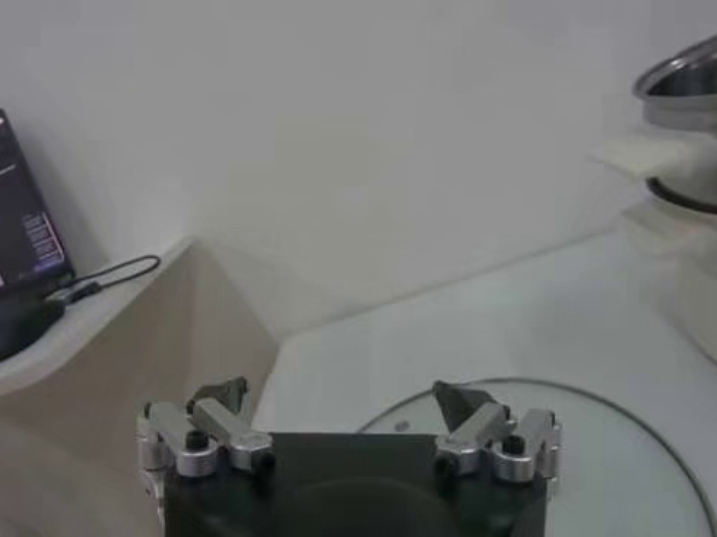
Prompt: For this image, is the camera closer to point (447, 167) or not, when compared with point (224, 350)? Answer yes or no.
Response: yes

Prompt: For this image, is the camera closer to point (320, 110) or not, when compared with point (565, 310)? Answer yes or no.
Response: no

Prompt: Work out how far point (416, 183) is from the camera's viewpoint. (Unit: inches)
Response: 25.9

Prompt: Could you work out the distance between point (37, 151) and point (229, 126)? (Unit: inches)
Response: 12.0

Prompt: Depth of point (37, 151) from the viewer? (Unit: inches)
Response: 26.7

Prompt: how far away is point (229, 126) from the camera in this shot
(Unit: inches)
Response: 25.6

